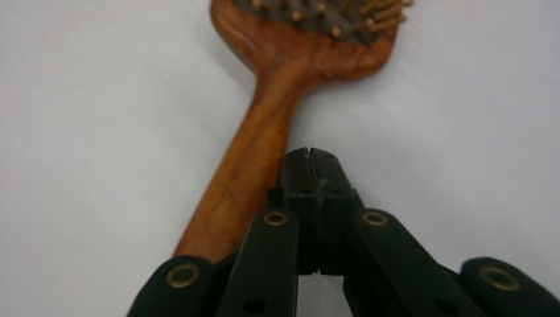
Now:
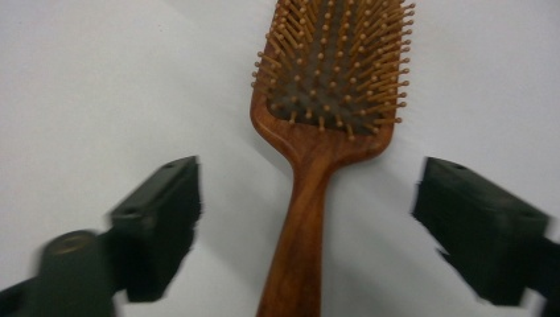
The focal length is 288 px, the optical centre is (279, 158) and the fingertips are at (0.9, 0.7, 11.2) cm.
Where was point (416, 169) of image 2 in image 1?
[417, 109]
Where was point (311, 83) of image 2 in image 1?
out of view
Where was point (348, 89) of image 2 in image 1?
out of view
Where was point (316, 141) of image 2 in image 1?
[290, 44]
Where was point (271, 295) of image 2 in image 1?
[197, 227]
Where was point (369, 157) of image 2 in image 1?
[358, 77]
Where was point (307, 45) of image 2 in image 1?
out of view
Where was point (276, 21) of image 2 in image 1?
out of view
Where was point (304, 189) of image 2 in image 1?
[265, 98]
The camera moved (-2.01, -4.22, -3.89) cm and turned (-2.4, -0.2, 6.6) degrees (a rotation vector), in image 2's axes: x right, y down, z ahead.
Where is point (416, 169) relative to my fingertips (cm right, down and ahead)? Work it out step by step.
In image 1: (417, 109)
Lens distortion: small
Without the rotation = (417, 109) rotated by (2.4, 0.2, -6.6) degrees = (412, 81)
Parallax in y = 81 - 169 = -88 px
Pixels from centre = 81 - 158 = -77 px
Depth = (focal length × move down - pixels from centre × move ahead) / parallax = (288 × (-4.22) - (-77) × (-3.89)) / (-88) = (-1215.36 - 299.53) / (-88) = -1514.89 / (-88) = 17.2 cm
Right of the camera = (x - centre x) × depth / focal length = (416 - 279) × 17.2 / 288 = 8.2 cm
Down from the camera = (y - centre y) × depth / focal length = (169 - 158) × 17.2 / 288 = 0.7 cm
From the fingertips = (right, down, depth) - fingertips = (8.2, 0.7, 17.2) - (0.9, 0.7, 11.2) = (7.3, 0.0, 6.0) cm
Would closing now pinch that exact spot? no
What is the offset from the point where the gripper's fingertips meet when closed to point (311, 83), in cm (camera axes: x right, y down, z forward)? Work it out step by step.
In image 1: out of view, so can't triangulate
Depth ≈ 15.1 cm
Right of the camera = (x - centre x) × depth / focal length = (311 - 279) × 15.1 / 288 = 1.7 cm
Down from the camera = (y - centre y) × depth / focal length = (83 - 158) × 15.1 / 288 = -3.9 cm
From the fingertips = (right, down, depth) - fingertips = (1.7, -3.9, 15.1) - (0.9, 0.7, 11.2) = (0.8, -4.6, 3.9) cm
Would closing now pinch that exact spot? no
